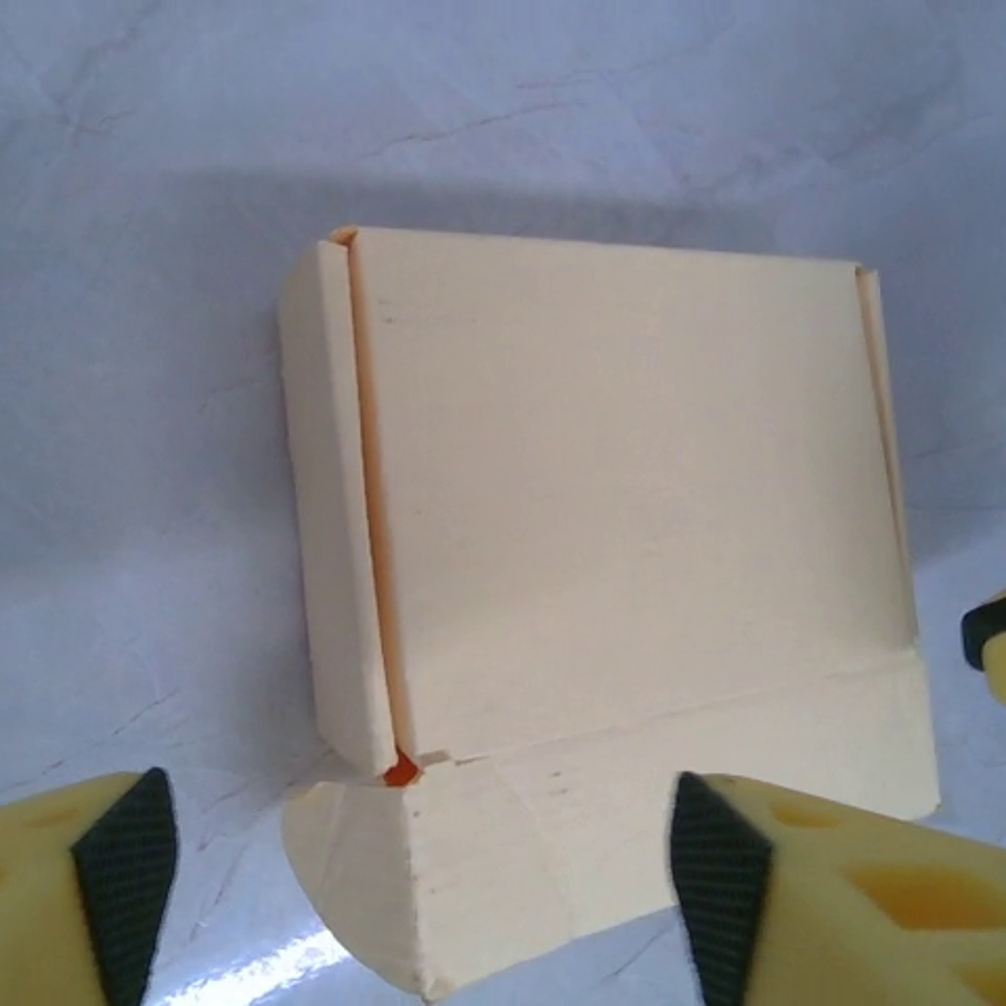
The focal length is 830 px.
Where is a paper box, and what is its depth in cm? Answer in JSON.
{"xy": [598, 470], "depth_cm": 17.1}
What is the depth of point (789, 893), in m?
0.066
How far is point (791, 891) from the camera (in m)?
0.066
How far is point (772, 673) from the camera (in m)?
0.184
